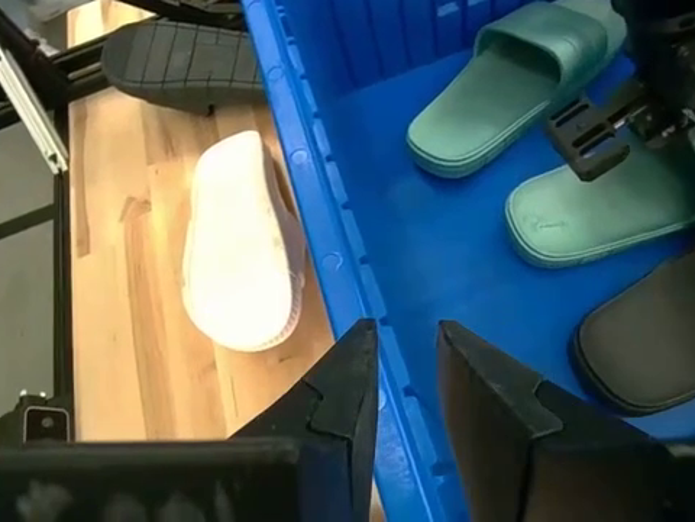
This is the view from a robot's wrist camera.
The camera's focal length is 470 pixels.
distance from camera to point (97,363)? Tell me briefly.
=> It's about 0.460 m away.
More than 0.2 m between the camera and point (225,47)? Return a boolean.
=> True
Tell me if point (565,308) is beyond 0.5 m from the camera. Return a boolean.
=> False
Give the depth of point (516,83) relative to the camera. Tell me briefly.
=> About 0.434 m.
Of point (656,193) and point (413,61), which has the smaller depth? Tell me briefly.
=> Pretty sure it's point (656,193).
